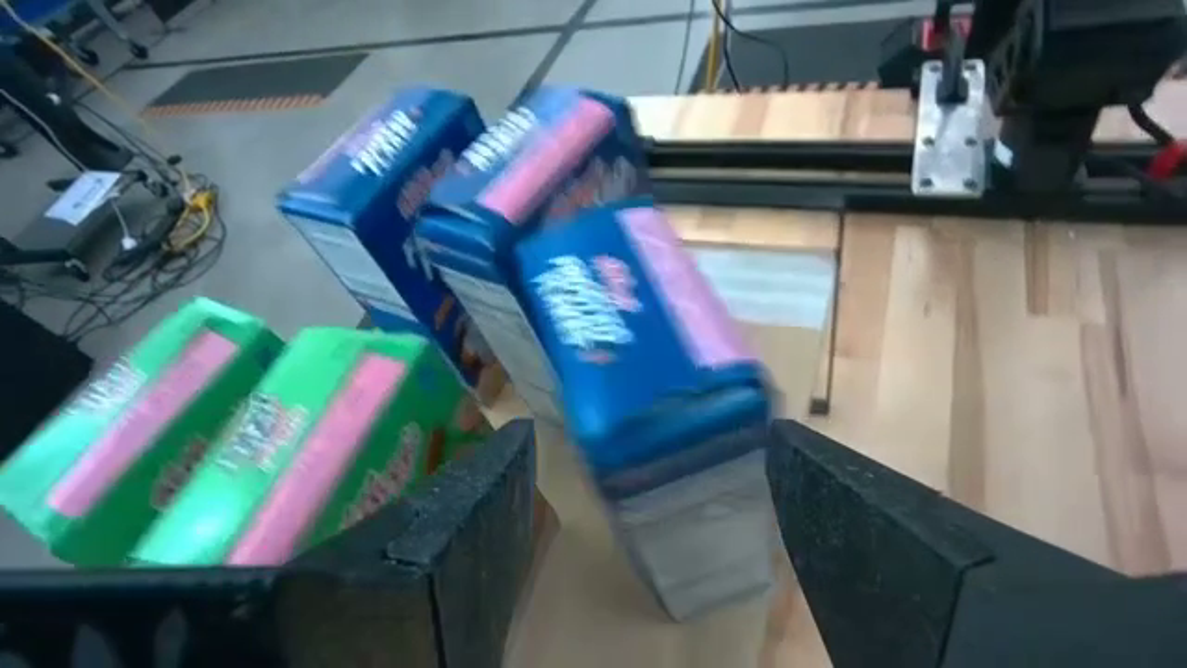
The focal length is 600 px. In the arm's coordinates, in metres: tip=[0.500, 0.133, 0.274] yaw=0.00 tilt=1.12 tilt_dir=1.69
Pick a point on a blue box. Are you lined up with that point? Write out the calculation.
Blue box: at (638, 379)
Going straight down, the gripper lands at: (722, 650)
Gap right in the picture ≈ -0.002 m
Gap up in the picture ≈ 0.016 m
Picture right, in the arm's axes = (cos(yaw), sin(yaw)) = (cos(0.00), sin(0.00)) = (1.000, 0.000)
Picture up, in the arm's axes = (-sin(yaw), cos(yaw)) = (0.000, 1.000)
Move = gap right · picture right + gap up · picture up = -0.002 · (1.000, 0.000) + 0.016 · (0.000, 1.000) = (-0.002, 0.016) m
Target = tip + move = (0.500, 0.133) + (-0.002, 0.016) = (0.498, 0.149) m
Distance to move = √((-0.002)² + 0.016²) = 0.016 m
Lined up (within 0.02 m)? 0.016 < 0.02, so yes
